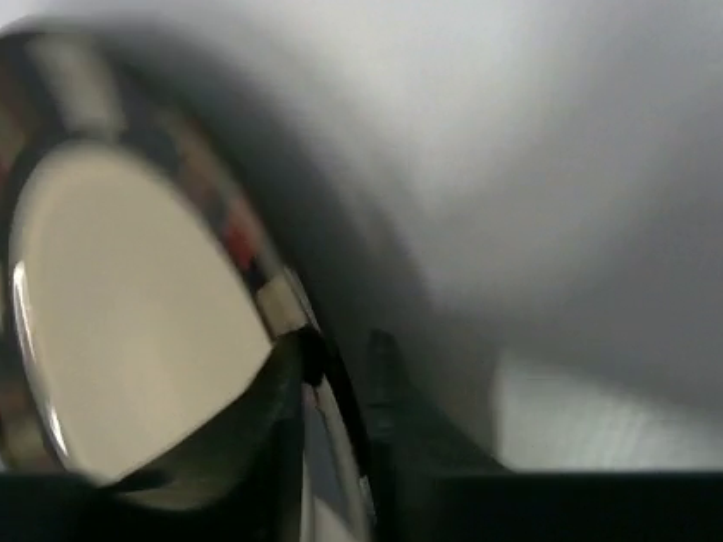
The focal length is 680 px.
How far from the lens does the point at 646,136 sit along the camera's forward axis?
11.2 cm

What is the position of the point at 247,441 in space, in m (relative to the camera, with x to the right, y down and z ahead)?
(-0.015, 0.022, 0.088)

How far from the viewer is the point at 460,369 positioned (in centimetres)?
15.5

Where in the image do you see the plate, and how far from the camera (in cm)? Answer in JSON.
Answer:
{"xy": [109, 307], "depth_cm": 22.5}

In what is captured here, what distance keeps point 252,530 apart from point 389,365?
0.058 metres

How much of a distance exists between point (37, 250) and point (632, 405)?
20.6cm

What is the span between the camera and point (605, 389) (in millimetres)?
134

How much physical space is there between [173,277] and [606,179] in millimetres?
125

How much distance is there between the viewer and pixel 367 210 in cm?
15.5

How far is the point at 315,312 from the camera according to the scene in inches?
6.07

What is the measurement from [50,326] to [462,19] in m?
0.203

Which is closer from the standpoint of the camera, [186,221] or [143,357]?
[186,221]

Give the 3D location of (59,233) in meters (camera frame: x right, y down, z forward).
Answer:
(-0.102, -0.013, 0.230)

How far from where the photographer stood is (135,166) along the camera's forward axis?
185 millimetres

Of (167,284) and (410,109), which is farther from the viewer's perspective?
(167,284)

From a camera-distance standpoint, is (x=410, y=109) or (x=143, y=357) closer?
(x=410, y=109)

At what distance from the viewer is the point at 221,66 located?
0.168 meters

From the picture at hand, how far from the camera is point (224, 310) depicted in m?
0.185
